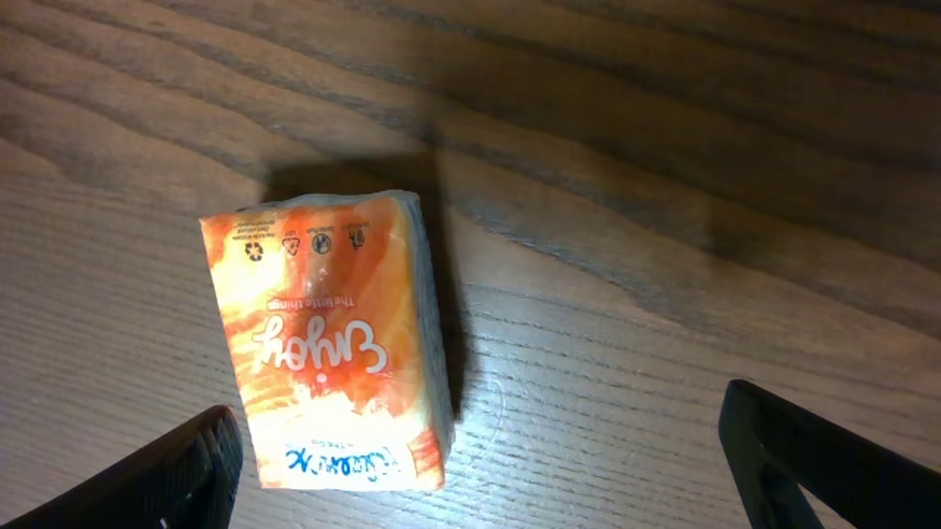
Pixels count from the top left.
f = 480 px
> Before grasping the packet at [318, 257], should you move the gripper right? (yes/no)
No.
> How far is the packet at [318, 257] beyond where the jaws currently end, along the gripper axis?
Around 2.6 cm.
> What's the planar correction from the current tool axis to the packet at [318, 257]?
Left by 3.3 cm / up by 2.7 cm.
